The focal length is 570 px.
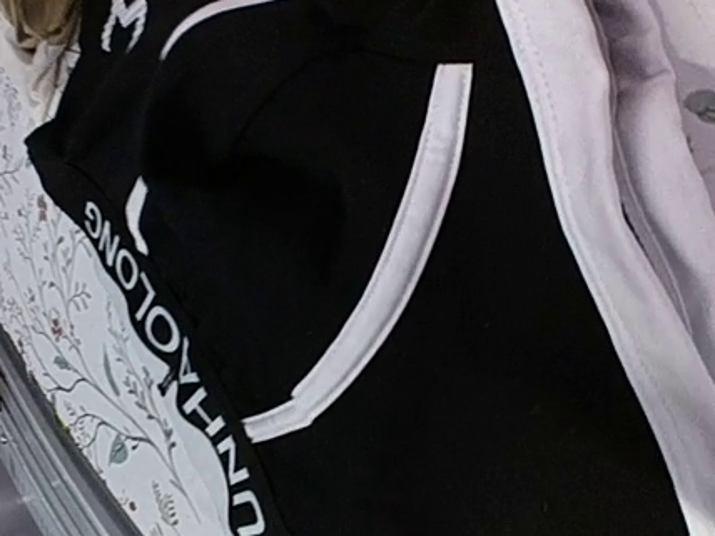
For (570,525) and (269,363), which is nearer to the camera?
(570,525)

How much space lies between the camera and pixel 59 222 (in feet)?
0.987

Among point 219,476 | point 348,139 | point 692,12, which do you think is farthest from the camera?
point 219,476

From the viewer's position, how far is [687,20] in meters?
0.098

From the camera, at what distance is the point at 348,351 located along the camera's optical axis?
0.156 meters

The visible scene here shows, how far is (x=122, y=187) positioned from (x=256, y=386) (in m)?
0.113

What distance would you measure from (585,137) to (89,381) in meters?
0.287

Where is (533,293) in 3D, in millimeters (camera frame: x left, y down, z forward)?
(-39, 5, 123)

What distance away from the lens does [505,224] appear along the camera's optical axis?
125 mm

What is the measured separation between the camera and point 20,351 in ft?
1.253

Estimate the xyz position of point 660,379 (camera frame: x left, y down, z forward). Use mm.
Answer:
(-66, 23, 110)

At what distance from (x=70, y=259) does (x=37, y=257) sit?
6.3 cm

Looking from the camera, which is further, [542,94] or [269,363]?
[269,363]

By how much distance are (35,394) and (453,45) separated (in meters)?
0.405

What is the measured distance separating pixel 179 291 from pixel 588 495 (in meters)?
0.160

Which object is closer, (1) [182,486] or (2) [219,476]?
(2) [219,476]

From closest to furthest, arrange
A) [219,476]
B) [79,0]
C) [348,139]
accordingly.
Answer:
[348,139] → [219,476] → [79,0]

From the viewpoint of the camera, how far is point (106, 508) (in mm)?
316

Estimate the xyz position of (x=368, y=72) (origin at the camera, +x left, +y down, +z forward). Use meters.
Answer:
(-0.003, -0.051, 0.142)

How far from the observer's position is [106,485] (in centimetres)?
30.2

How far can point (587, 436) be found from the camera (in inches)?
4.67

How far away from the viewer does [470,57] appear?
0.125m

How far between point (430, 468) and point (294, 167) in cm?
9.1
